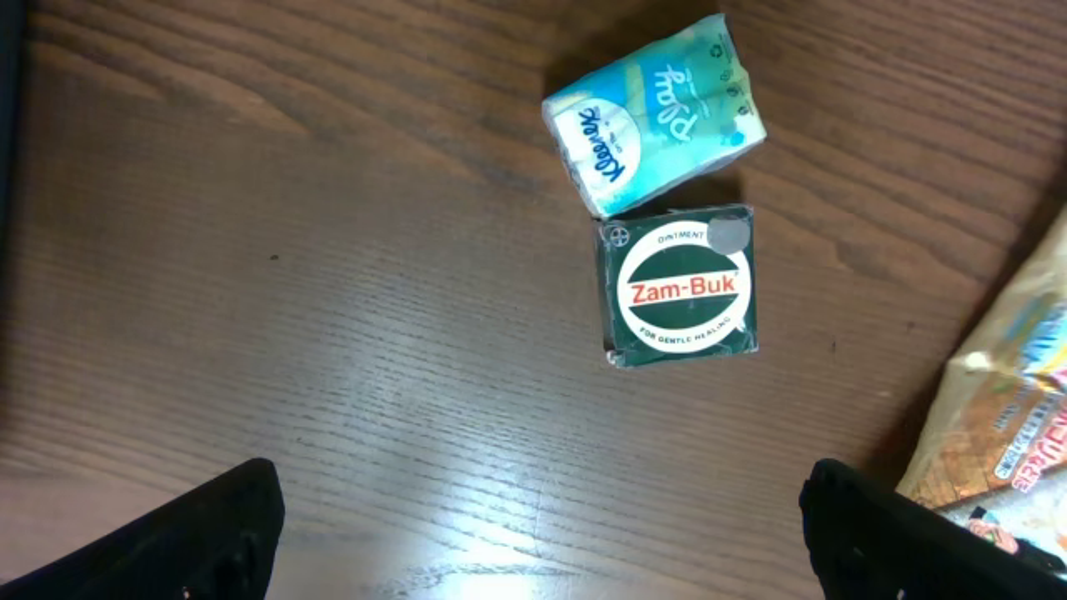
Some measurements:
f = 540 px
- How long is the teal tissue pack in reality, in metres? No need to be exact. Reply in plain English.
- Roughly 0.08 m.
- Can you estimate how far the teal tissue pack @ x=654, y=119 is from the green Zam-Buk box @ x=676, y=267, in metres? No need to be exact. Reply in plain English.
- approx 0.06 m
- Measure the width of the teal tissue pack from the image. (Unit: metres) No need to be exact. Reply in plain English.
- I'd put it at 0.05 m.
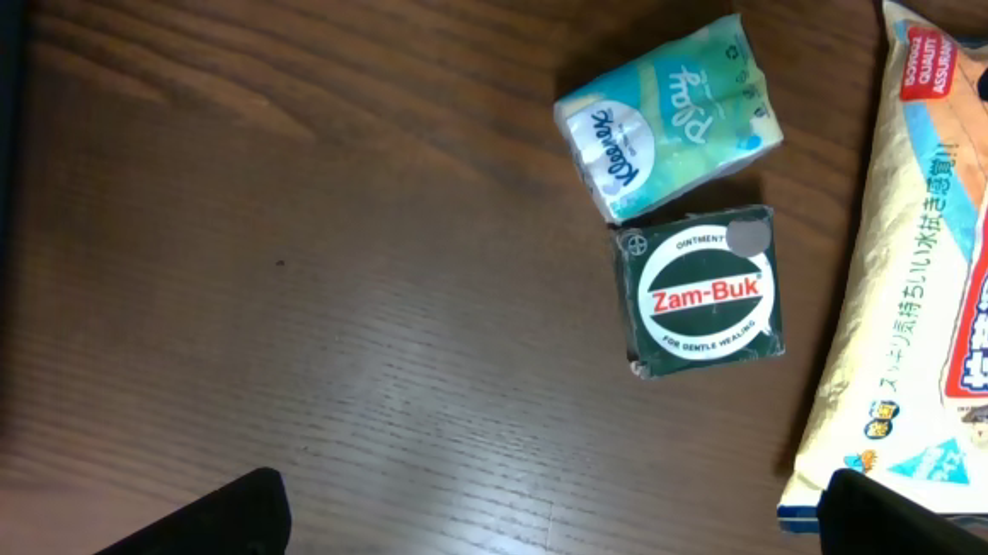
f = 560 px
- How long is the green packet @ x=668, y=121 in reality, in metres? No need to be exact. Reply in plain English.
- Roughly 0.08 m.
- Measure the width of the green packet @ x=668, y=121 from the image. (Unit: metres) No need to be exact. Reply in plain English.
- I'd put it at 0.05 m.
